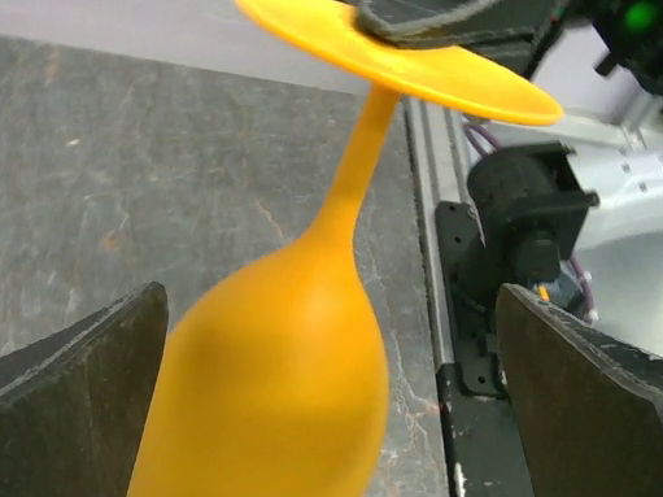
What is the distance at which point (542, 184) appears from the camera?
0.379 meters

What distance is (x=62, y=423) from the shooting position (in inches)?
3.66

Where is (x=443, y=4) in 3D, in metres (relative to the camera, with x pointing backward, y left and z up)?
(-0.155, -0.032, 0.069)

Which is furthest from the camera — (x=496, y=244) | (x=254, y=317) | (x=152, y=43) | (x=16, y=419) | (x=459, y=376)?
(x=152, y=43)

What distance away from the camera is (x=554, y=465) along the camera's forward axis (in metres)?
0.110

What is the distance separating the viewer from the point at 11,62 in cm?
56.5

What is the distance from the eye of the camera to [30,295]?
0.412 m

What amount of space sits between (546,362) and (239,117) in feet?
1.692

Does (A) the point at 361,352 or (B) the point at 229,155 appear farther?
(B) the point at 229,155

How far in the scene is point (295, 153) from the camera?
563 millimetres

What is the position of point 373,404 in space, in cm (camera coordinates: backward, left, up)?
(-16.1, -1.2, -4.4)

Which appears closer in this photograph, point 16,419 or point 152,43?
point 16,419

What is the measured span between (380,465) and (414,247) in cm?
20.3

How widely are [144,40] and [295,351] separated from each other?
575 millimetres

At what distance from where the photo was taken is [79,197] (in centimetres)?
47.7

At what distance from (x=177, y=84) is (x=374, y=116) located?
521 mm

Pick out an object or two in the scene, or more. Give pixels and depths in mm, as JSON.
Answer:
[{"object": "bowl", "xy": [269, 397], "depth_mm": 143}]

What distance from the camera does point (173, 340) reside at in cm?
16.3
